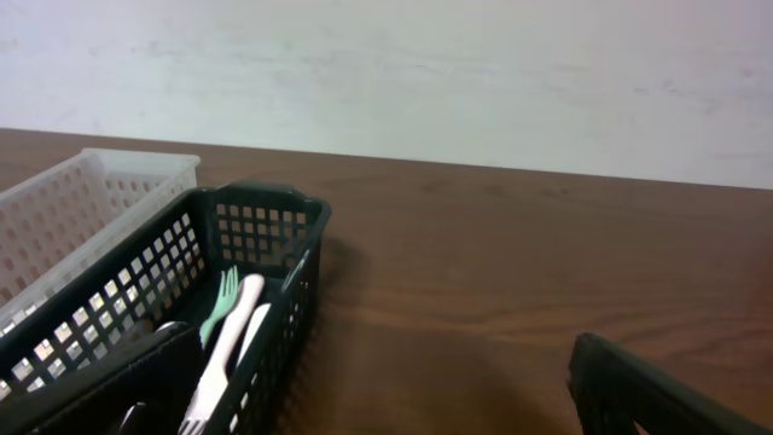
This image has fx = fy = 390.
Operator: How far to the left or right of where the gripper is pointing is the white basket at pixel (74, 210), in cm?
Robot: left by 28.4 centimeters
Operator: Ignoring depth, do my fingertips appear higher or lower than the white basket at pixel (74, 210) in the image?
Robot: lower
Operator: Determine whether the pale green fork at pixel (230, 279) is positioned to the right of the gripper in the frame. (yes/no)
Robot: no
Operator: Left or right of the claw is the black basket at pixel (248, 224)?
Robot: left
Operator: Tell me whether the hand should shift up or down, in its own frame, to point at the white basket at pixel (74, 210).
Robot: down
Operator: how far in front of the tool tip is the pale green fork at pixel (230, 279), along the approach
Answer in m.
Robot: 0.219 meters
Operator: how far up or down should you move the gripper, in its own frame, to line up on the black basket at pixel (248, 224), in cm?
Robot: down by 8.5 centimeters
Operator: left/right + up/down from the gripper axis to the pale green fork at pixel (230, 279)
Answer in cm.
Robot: left by 13.7 centimeters; down by 12.4 centimeters
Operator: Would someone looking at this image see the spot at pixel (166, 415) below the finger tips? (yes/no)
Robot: yes
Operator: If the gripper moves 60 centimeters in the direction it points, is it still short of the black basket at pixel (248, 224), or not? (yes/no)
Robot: no
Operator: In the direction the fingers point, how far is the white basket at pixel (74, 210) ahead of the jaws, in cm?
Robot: 25.1 centimeters
